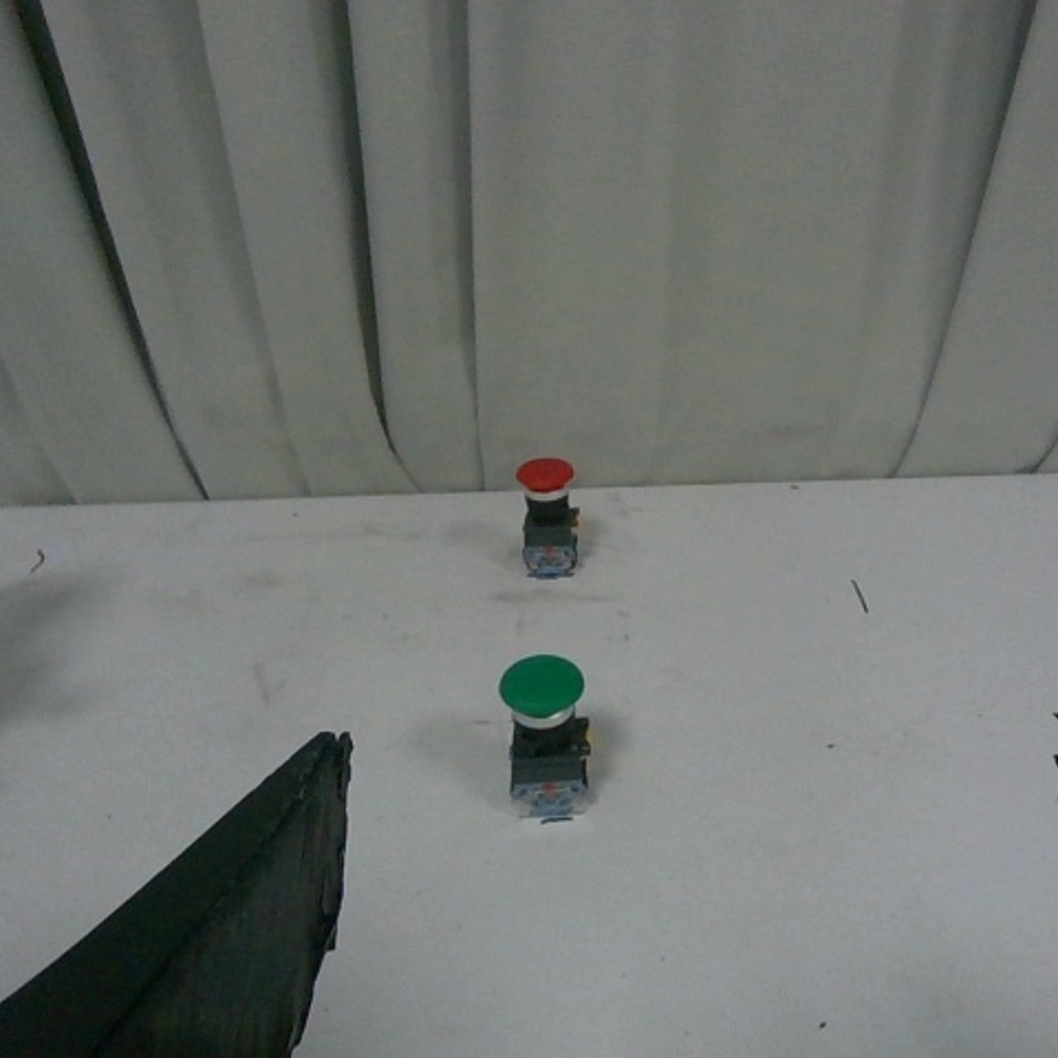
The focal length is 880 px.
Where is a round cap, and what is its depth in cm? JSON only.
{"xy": [543, 688], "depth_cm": 39.2}
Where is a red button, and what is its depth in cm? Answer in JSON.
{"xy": [543, 474], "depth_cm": 58.0}
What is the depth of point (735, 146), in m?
0.551
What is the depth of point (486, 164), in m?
0.551
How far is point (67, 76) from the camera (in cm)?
51.3
